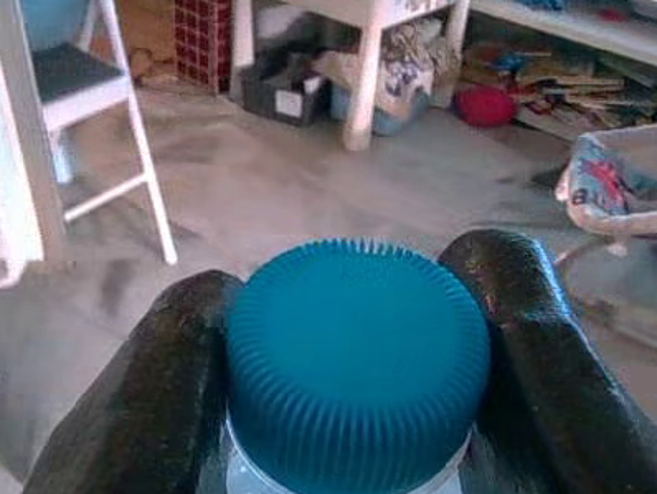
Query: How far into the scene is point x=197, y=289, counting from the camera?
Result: Approximately 3.2 inches.
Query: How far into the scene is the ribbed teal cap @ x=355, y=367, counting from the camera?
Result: Approximately 2.9 inches.
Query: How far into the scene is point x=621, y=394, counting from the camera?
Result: Approximately 2.6 inches.
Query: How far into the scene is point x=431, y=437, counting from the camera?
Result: Approximately 2.8 inches.
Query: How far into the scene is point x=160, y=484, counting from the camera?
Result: Approximately 2.2 inches.
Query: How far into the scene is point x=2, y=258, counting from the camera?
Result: Approximately 29.7 inches.
